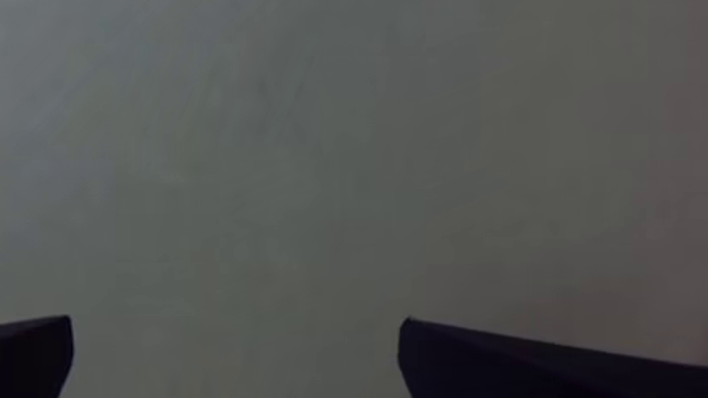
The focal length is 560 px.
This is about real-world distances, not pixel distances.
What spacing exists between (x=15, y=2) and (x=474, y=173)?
1.253 feet

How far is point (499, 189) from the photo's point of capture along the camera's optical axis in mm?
462

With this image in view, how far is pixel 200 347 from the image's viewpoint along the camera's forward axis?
43.7 centimetres

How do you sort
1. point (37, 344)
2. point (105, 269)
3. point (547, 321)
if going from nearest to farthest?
1. point (37, 344)
2. point (105, 269)
3. point (547, 321)

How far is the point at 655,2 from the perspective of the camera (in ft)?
1.503

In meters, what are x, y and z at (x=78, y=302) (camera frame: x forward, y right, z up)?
(0.402, -0.217, -0.085)

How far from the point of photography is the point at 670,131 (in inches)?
19.38

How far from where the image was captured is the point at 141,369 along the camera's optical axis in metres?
0.430

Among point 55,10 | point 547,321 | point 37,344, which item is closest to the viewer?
point 37,344

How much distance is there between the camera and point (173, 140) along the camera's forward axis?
0.390 m

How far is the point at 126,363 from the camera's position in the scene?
16.76 inches

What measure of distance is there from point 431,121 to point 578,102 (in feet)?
0.471

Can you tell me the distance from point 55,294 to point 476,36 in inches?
15.57

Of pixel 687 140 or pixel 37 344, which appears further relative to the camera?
pixel 687 140

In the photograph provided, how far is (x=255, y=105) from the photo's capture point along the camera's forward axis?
1.308 ft

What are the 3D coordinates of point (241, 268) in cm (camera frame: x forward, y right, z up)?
(42.7, -8.7, -5.4)

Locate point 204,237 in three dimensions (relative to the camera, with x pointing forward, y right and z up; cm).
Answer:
(41.4, -11.3, -3.0)

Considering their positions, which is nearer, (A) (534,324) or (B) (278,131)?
(B) (278,131)

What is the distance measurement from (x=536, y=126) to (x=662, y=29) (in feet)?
0.590

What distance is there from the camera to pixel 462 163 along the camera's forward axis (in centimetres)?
44.8

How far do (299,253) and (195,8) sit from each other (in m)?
0.202

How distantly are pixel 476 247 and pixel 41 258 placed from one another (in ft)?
1.174
